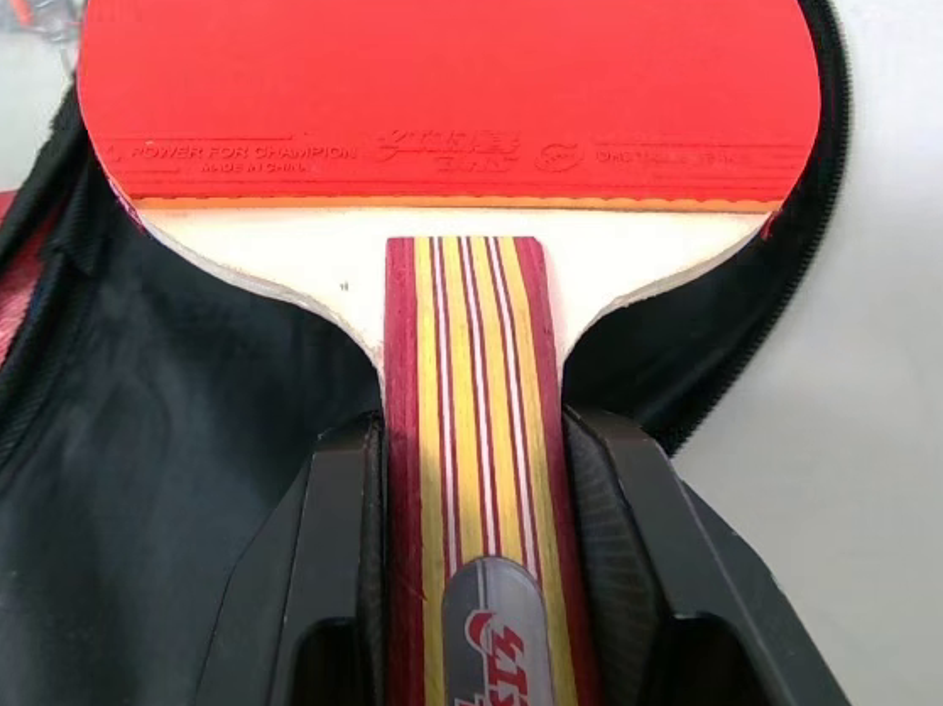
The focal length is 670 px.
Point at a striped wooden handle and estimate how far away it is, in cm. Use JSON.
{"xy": [492, 669], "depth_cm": 7.0}
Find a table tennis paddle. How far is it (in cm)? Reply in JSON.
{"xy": [338, 137], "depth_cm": 11.9}
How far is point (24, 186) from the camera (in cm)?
16.7
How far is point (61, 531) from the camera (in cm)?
13.5
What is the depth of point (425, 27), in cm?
12.4
